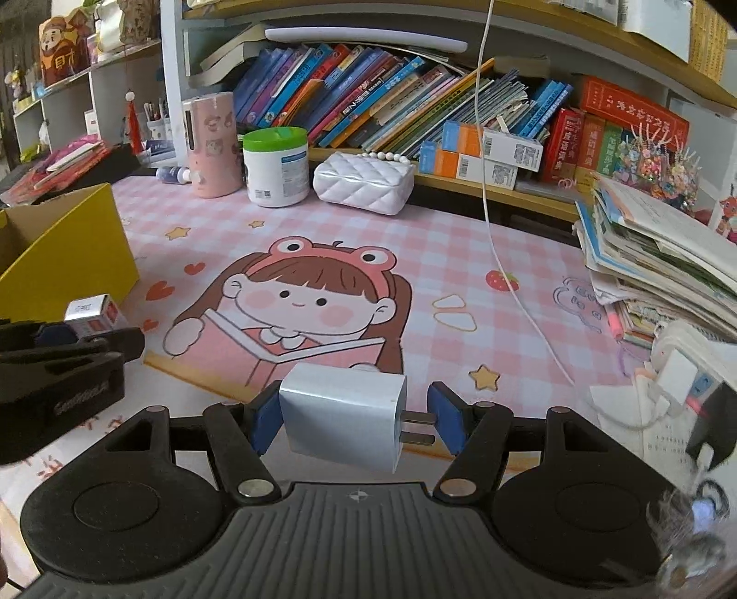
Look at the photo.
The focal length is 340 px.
Estimate the distance between the camera and the white charger at pixel (342, 416). Report lengths in meters. Leave out the unit.
0.120
The surface at (451, 161) — depth in meters? Leave out the unit.
0.456
Is the surface at (249, 124) less than 0.8 m out from the lens? Answer yes or no.
yes
Distance, the white charger at pixel (342, 416) to the surface at (416, 407) in meters? Leave out the unit.
0.128
Find the depth of the surface at (133, 159). Report lengths in meters. Leave out the unit.
0.645
From where this photo was taken, how far away is the surface at (236, 229) in meters? Leave out the unit.
0.417
depth from camera for the surface at (416, 407)
Report lengths in meters. Leave out the unit.
0.235
